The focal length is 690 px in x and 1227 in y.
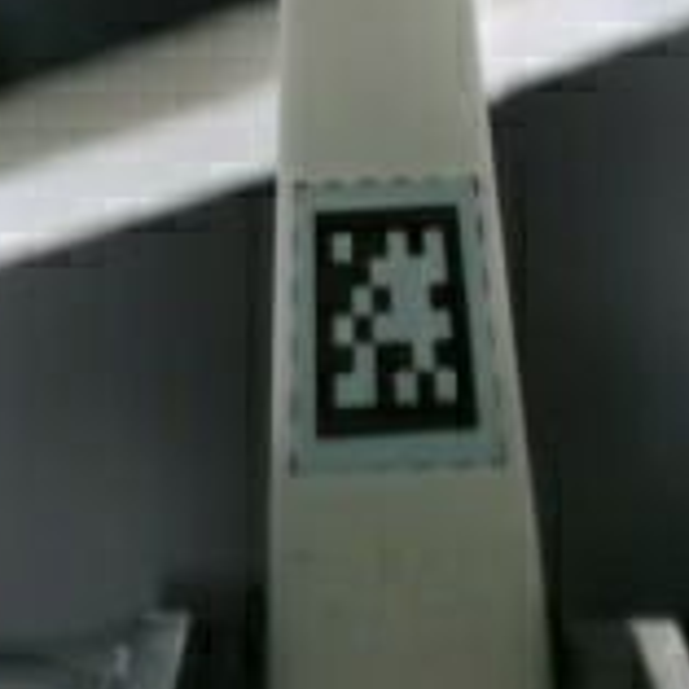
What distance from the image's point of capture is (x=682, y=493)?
0.40 meters

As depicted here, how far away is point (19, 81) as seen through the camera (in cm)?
25.7

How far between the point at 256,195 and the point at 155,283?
5.4cm

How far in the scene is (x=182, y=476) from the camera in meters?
0.36

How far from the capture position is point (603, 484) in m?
0.39

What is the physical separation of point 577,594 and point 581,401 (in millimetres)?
114

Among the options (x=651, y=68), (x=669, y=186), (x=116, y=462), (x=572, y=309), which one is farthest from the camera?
(x=116, y=462)

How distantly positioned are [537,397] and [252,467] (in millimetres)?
149

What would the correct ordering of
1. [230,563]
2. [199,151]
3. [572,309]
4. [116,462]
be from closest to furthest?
[199,151] → [572,309] → [116,462] → [230,563]

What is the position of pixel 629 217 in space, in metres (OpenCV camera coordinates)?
(0.126, -0.032, 0.303)

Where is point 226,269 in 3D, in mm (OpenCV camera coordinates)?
(-52, -18, 302)

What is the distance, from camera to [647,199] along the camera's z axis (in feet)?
0.98

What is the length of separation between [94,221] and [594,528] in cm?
30.0

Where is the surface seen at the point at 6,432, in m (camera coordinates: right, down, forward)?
(-0.164, 0.024, 0.343)

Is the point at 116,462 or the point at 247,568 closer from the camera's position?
the point at 116,462

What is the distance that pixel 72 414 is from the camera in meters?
0.34

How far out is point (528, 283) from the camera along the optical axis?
31.7 centimetres

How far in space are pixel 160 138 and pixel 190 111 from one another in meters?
0.01

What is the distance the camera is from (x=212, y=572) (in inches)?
15.99

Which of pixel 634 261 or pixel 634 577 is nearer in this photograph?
pixel 634 261

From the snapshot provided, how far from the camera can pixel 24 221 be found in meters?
0.25

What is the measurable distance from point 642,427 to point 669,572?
0.10 metres

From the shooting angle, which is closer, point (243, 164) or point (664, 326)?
point (243, 164)
